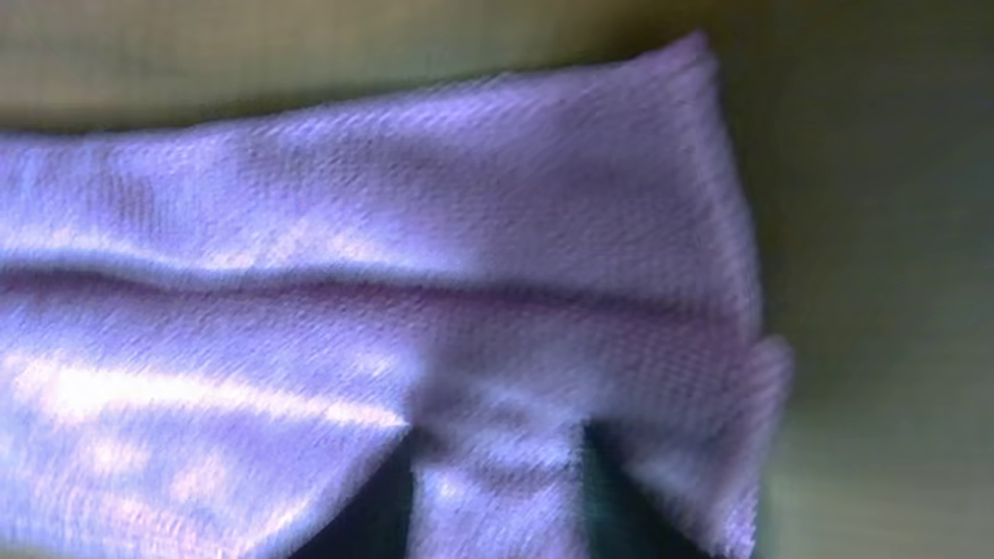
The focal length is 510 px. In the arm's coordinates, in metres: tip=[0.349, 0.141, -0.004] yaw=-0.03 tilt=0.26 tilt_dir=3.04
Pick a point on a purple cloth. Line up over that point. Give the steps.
Purple cloth: pixel (446, 261)
Where the gripper would land: (494, 454)
Offset right in the image: about -0.009 m
Offset up in the image: about 0.038 m
Image right, in the arm's axes = (cos(yaw), sin(yaw)) = (cos(-0.03), sin(-0.03)) = (1.000, -0.030)
Image up, in the arm's axes = (-sin(yaw), cos(yaw)) = (0.030, 1.000)
Move = offset right * image right + offset up * image up = -0.009 * (1.000, -0.030) + 0.038 * (0.030, 1.000) = (-0.008, 0.038) m
New position = tip + move = (0.349, 0.141) + (-0.008, 0.038) = (0.341, 0.179) m
Distance to move = sqrt((-0.008)^2 + 0.038^2) = 0.039 m
Already lined up (within 0.02 m)? 0.039 >= 0.02, so no
